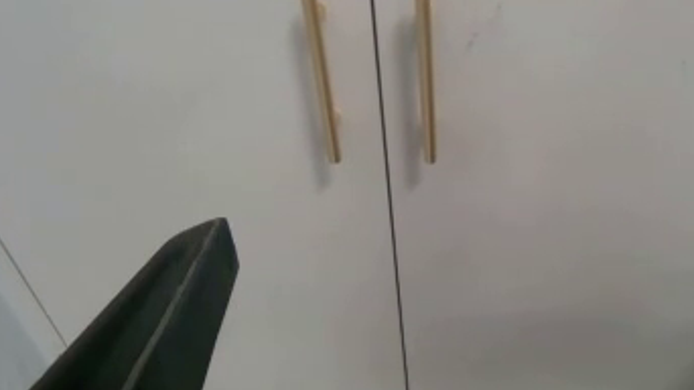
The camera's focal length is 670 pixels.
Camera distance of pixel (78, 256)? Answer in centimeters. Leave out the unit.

71.0

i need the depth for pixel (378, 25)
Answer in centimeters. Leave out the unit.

51.7

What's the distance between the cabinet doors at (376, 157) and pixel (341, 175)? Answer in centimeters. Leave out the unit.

3.8

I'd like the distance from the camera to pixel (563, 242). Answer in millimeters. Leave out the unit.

634

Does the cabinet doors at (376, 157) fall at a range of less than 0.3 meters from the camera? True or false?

False

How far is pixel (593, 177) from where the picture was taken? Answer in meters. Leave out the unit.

0.582

